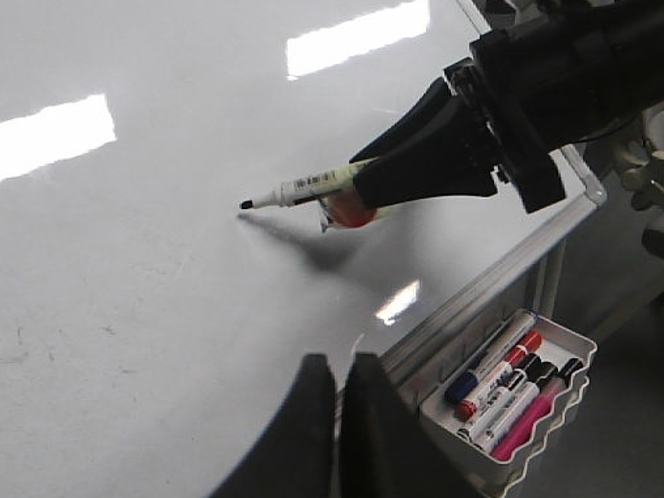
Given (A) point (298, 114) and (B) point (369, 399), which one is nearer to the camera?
(B) point (369, 399)

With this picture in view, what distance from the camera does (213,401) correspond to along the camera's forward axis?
31.2cm

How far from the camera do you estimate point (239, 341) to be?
1.085ft

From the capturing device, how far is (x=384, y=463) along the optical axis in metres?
0.08

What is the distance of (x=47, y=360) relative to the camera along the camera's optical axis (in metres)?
0.28

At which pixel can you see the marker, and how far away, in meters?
(301, 186), 0.346 meters

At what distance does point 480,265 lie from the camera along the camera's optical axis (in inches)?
17.93

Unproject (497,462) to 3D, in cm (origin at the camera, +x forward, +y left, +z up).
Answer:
(51.1, -12.8, -16.5)

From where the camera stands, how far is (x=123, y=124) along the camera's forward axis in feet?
1.12

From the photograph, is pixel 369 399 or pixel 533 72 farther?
pixel 533 72

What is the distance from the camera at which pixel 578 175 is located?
1.937 ft

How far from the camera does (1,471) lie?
0.26m

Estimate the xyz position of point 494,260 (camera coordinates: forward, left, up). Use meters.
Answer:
(0.466, -0.118, -0.008)

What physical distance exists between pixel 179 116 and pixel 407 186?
13.6 cm

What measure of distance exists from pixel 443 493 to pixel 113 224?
0.901 feet

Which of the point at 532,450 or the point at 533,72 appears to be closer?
the point at 533,72

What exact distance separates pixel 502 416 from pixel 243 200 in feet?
1.08

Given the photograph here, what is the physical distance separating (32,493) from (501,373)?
44.2cm
